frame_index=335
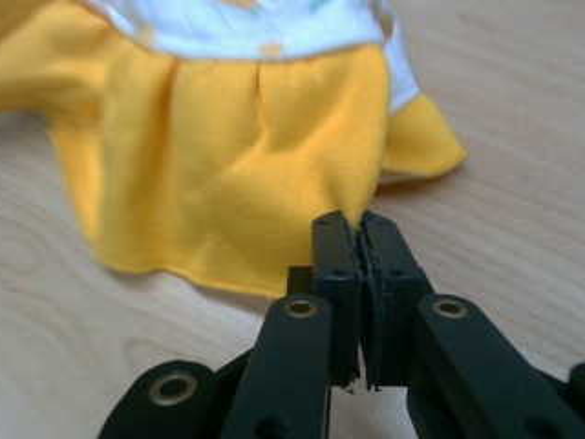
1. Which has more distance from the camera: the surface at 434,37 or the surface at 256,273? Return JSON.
{"value": "surface at 434,37"}
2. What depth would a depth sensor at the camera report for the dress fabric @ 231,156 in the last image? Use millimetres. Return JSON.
{"value_mm": 120}
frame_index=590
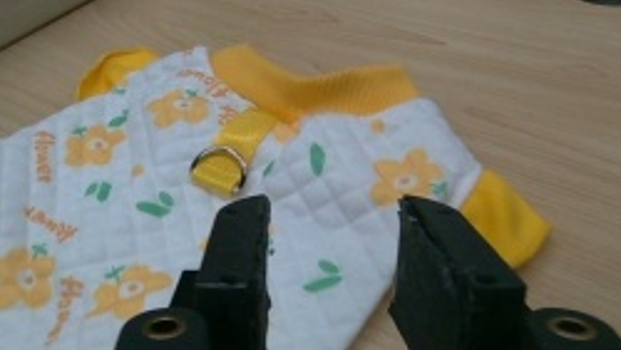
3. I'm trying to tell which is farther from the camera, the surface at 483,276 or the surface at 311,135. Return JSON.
{"value": "surface at 311,135"}
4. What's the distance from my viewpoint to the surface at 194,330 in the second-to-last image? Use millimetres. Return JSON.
{"value_mm": 135}
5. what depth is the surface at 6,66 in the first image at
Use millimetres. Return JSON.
{"value_mm": 167}
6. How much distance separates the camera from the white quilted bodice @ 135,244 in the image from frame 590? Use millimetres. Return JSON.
{"value_mm": 206}
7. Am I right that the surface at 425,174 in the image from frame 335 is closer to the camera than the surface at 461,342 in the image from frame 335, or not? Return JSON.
{"value": false}
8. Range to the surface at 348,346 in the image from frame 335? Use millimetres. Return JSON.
{"value_mm": 76}
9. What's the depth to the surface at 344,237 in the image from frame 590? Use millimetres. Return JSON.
{"value_mm": 201}
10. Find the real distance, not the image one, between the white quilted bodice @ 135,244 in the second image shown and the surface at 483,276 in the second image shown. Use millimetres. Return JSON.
{"value_mm": 162}
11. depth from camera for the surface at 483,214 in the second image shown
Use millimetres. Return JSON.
{"value_mm": 198}
